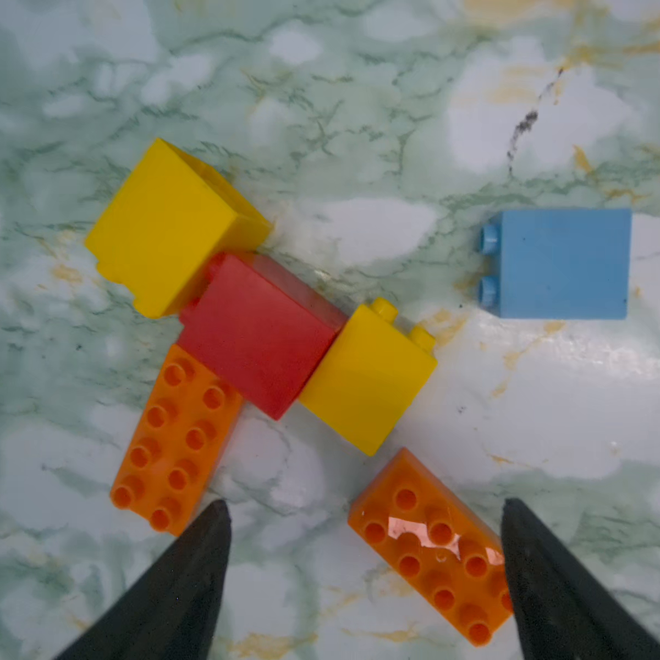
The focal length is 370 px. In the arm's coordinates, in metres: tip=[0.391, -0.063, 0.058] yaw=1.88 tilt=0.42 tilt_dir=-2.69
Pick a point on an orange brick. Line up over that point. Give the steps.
Orange brick: pixel (408, 516)
Spot straight below the gripper: (363, 462)
Offset right in the picture ≈ 0.016 m
Offset up in the picture ≈ -0.020 m
Picture right, in the arm's axes = (cos(yaw), sin(yaw)) = (cos(1.88), sin(1.88)) = (-0.304, 0.953)
Picture up, in the arm's axes = (-sin(yaw), cos(yaw)) = (-0.953, -0.304)
Move = offset right × picture right + offset up × picture up = 0.016 × (-0.304, 0.953) + (-0.020) × (-0.953, -0.304) = (0.014, 0.021) m
Target = tip + move = (0.391, -0.063) + (0.014, 0.021) = (0.405, -0.042) m
Length of the move = √(0.014² + 0.021²) = 0.025 m
Lined up before the move (within 0.02 m)? 0.025 ≥ 0.02, so no
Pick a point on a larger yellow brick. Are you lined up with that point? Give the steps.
Larger yellow brick: pixel (375, 367)
Spot straight below the gripper: (363, 462)
Offset right in the picture ≈ 0.004 m
Offset up in the picture ≈ 0.031 m
Picture right, in the arm's axes = (cos(yaw), sin(yaw)) = (cos(1.88), sin(1.88)) = (-0.304, 0.953)
Picture up, in the arm's axes = (-sin(yaw), cos(yaw)) = (-0.953, -0.304)
Move = offset right × picture right + offset up × picture up = 0.004 × (-0.304, 0.953) + 0.031 × (-0.953, -0.304) = (-0.031, -0.006) m
Target = tip + move = (0.391, -0.063) + (-0.031, -0.006) = (0.360, -0.069) m
Length of the move = √((-0.031)² + (-0.006)²) = 0.032 m
Lined up (within 0.02 m)? 0.032 ≥ 0.02, so no
